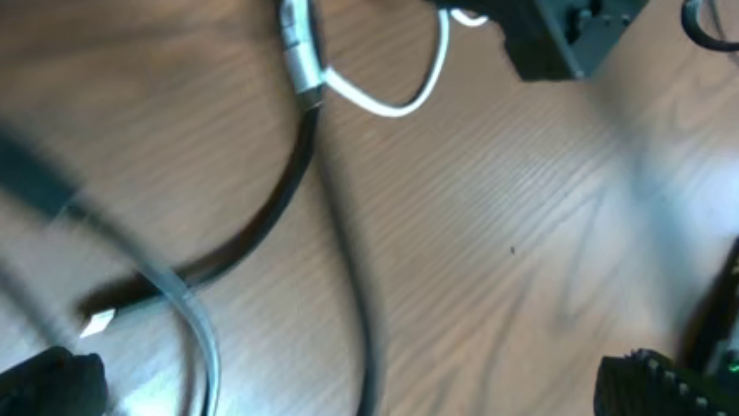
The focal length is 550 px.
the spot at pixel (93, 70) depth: 0.162 m
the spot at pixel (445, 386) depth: 0.275 m
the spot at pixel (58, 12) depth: 0.155 m
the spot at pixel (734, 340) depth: 0.486 m
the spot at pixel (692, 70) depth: 0.521 m
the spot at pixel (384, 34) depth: 0.245 m
